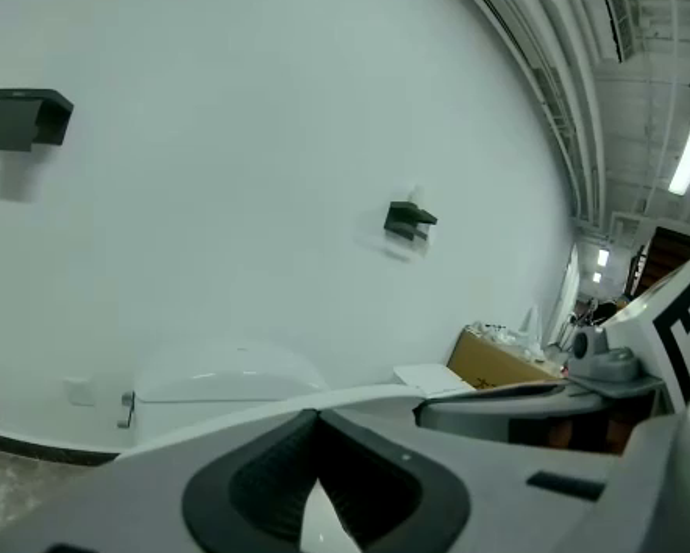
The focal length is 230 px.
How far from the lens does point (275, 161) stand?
591 millimetres

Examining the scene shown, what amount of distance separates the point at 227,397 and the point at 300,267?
1.435 feet

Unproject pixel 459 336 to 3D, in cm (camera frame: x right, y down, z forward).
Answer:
(73.1, 36.9, 140.6)

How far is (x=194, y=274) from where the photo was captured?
21.20 inches

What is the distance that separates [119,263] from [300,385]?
0.52 meters

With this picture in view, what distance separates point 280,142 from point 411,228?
0.53 m

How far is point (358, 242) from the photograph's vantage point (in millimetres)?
802

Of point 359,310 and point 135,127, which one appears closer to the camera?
point 135,127

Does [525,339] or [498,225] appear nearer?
[498,225]

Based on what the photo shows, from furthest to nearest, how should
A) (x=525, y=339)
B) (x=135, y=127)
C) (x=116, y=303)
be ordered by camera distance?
(x=525, y=339), (x=116, y=303), (x=135, y=127)

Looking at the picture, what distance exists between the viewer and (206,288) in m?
0.56

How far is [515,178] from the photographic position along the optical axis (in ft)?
4.59

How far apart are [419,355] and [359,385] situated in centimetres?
38.9

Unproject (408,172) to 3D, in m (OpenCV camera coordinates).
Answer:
(0.241, -0.391, 0.854)

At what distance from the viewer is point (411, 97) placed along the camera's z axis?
786 millimetres

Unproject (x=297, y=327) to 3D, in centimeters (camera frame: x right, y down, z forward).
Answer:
(-15.5, 16.6, 74.7)

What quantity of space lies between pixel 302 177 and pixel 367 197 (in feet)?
0.79

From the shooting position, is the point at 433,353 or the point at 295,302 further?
the point at 433,353

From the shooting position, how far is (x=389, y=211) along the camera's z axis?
84.5cm

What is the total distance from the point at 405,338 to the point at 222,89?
1142 mm

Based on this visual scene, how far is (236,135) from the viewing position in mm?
518

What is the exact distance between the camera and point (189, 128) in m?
0.45

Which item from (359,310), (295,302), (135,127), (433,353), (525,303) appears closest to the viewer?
(135,127)
